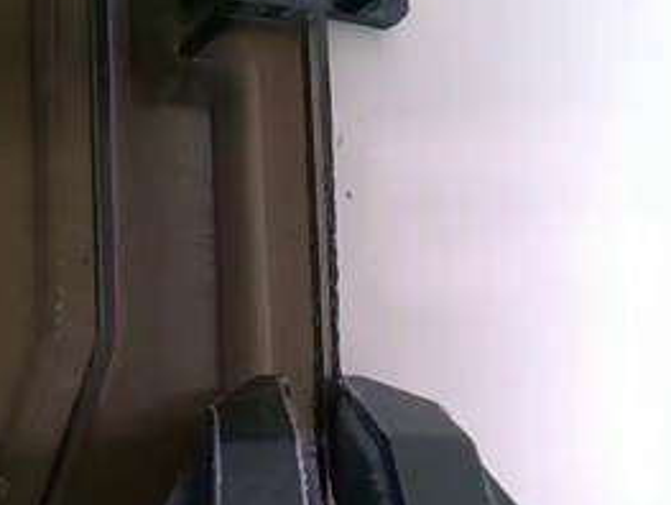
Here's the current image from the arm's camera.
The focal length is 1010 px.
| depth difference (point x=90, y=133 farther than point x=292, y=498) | 2.7 centimeters |
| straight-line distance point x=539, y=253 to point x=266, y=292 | 4.7 centimeters |
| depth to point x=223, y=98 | 10.7 centimeters |
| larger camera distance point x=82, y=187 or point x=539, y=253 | Point x=539, y=253 |
